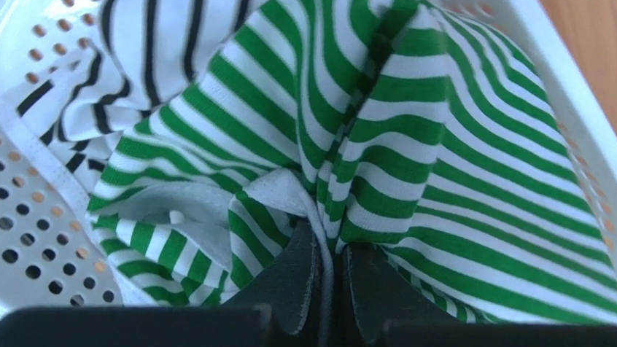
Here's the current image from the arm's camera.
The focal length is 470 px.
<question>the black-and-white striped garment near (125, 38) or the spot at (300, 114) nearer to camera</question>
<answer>the spot at (300, 114)</answer>
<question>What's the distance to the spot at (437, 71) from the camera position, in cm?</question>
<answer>about 12.0cm</answer>
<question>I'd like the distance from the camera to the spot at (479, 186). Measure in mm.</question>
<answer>about 153mm</answer>
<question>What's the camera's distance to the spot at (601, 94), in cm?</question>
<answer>about 28.6cm</answer>
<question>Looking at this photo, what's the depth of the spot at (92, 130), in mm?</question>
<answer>about 241mm</answer>
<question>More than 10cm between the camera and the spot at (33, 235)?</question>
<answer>yes</answer>
